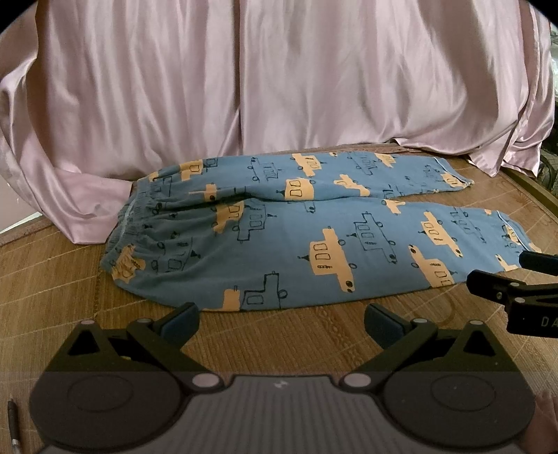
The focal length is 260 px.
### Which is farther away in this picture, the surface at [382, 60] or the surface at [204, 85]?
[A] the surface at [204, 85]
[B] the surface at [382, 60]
B

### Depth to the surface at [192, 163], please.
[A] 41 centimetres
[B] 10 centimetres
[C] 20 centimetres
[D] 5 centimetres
A

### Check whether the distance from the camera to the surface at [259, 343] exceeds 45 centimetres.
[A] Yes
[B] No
B

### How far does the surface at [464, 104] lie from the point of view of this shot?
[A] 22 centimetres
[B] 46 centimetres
B

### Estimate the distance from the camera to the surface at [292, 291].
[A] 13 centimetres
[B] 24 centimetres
B

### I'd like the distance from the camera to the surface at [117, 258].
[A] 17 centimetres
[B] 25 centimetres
B

